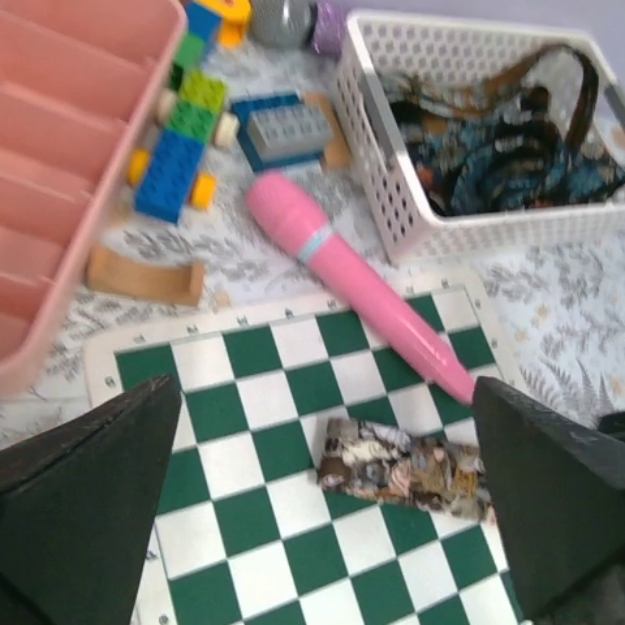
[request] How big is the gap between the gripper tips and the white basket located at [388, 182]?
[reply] Roughly 33.1 centimeters.
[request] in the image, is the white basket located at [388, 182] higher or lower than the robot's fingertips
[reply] Higher.
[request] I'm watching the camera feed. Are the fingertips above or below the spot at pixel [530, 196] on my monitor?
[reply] Below.
